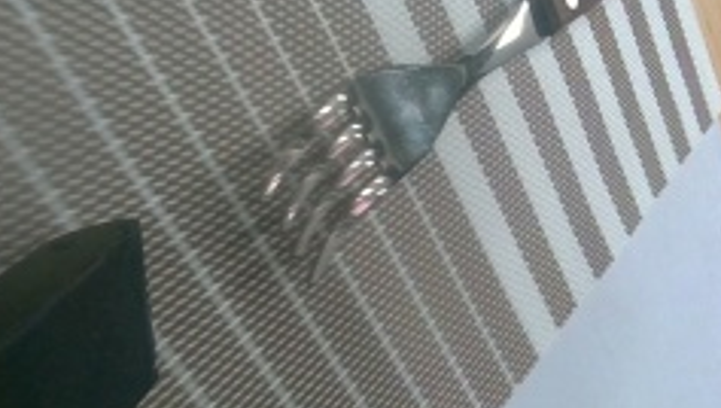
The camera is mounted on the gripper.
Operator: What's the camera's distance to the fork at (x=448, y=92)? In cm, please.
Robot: about 15.0 cm
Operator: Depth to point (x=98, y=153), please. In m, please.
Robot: about 0.105 m
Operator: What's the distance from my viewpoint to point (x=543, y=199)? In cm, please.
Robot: about 17.4 cm
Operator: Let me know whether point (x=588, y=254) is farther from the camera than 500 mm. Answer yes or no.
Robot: no
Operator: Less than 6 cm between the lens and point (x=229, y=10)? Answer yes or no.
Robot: no
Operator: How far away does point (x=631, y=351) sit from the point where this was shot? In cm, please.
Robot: about 20.3 cm
